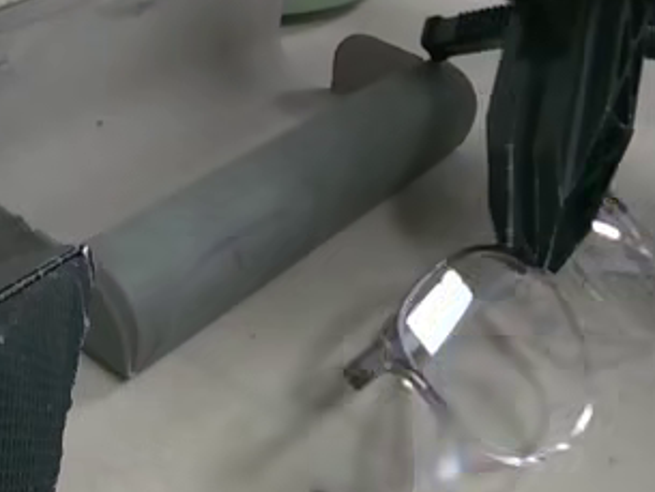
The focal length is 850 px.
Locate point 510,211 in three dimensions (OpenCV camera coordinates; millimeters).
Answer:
(44, -8, 206)

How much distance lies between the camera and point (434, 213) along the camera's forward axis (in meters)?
0.25

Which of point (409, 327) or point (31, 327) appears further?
point (409, 327)

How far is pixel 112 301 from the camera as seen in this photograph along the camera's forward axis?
18.0 cm

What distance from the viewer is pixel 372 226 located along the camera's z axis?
238 mm

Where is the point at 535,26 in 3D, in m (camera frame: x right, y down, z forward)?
(0.053, -0.056, 0.213)

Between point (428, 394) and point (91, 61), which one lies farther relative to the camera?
point (91, 61)

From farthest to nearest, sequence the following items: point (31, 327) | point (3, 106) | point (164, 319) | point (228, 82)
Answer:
1. point (228, 82)
2. point (3, 106)
3. point (164, 319)
4. point (31, 327)

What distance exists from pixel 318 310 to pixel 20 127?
4.01 inches

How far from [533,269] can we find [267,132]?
10.1 cm

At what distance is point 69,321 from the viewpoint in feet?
0.31

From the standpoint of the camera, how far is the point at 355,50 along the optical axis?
28.2 cm

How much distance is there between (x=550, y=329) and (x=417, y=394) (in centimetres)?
4.3

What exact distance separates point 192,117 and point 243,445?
0.13m

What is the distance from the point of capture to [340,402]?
187 millimetres

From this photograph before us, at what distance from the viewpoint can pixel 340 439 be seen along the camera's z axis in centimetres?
17.9

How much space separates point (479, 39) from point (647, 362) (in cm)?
10.4

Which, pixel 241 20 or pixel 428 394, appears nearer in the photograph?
pixel 428 394

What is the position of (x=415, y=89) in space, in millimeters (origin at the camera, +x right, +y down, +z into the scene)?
(27, -48, 255)

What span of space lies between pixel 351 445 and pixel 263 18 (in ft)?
0.56

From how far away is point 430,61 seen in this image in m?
0.27

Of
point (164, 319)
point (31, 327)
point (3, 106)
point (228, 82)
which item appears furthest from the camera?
point (228, 82)

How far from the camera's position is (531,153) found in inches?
7.97
